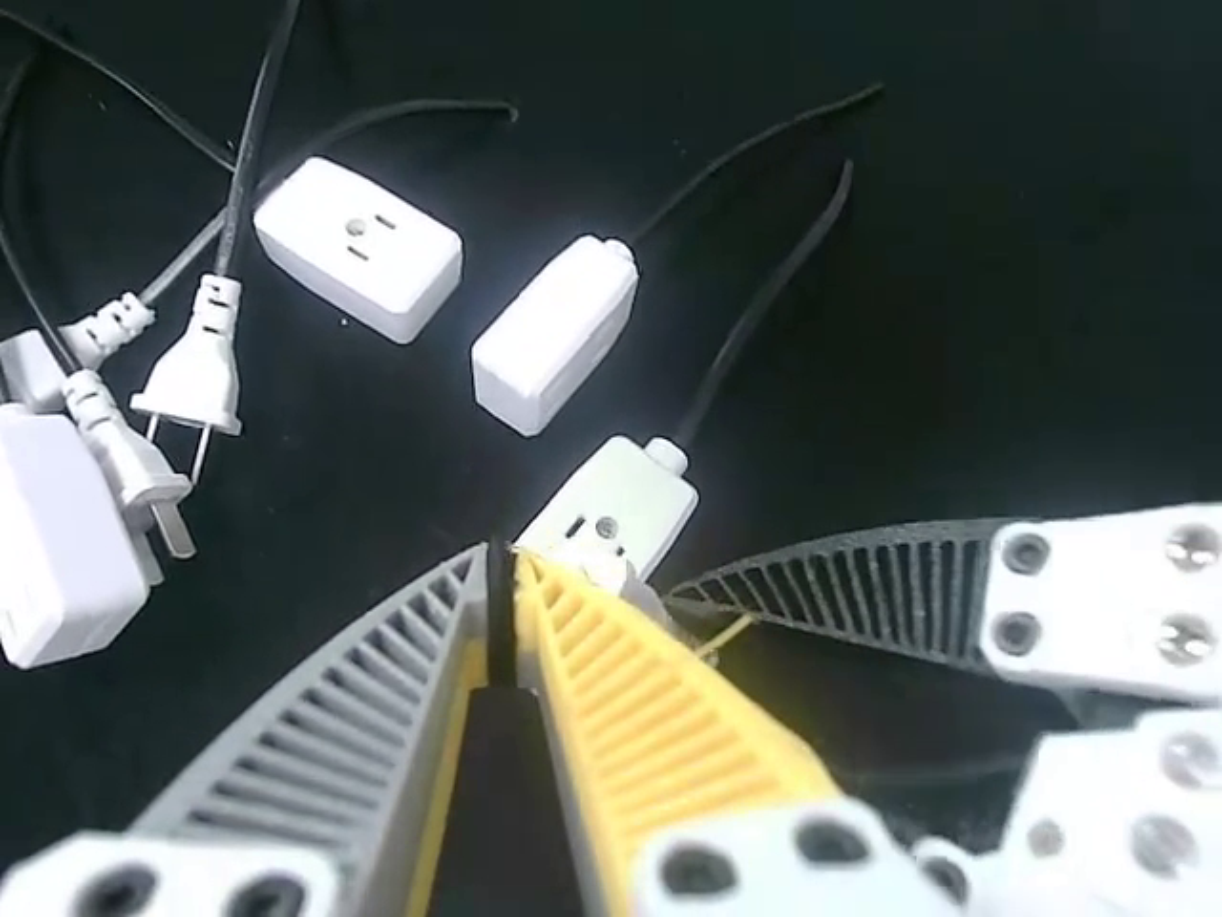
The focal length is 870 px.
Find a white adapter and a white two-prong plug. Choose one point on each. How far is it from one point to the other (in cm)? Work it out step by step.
White adapter: at (354, 243), depth ≈ 22.3 cm
White two-prong plug: at (193, 381), depth ≈ 20.9 cm
Difference in the image plane ≈ 5.0 cm
Depth difference = 22.3 − 20.9 = 1.4 cm
Total distance = √(difference in the image plane² + depth difference²) = √(5.0² + 1.4²) = 5.2 cm
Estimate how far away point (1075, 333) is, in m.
0.271
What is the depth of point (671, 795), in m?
0.080
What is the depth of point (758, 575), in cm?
14.8
